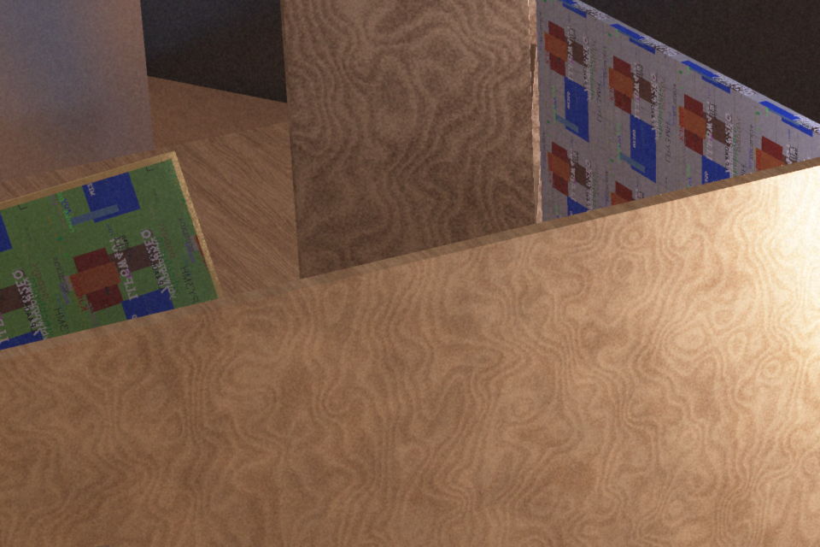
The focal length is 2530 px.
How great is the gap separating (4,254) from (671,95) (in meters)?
0.897

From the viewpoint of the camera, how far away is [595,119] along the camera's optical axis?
3.544 m

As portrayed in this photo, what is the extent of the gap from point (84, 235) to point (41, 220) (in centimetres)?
6.0

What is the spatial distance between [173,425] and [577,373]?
41.2cm

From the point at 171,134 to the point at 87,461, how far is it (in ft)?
12.400

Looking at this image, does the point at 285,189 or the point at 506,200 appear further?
the point at 285,189

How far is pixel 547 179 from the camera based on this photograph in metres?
3.724

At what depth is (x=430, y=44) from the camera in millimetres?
2583

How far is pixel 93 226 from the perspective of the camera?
10.398ft

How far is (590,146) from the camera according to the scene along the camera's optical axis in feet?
11.732

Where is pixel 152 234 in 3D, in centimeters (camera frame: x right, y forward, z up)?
(-32.6, 321.0, 4.9)

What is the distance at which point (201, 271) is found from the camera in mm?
3238

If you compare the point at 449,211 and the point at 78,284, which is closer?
the point at 449,211

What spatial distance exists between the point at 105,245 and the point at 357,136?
0.644 m

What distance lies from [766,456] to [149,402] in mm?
684

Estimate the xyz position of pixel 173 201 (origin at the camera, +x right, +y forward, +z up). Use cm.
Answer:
(-30.1, 323.3, 9.2)

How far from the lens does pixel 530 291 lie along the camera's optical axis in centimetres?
236.5

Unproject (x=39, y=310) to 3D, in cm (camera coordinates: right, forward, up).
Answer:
(-45.5, 311.4, -4.6)

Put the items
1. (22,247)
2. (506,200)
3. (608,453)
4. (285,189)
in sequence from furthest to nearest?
(285,189)
(22,247)
(506,200)
(608,453)

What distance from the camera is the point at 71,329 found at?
313.2cm

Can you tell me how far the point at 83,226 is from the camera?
3162 mm

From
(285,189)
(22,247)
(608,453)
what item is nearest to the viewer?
(608,453)
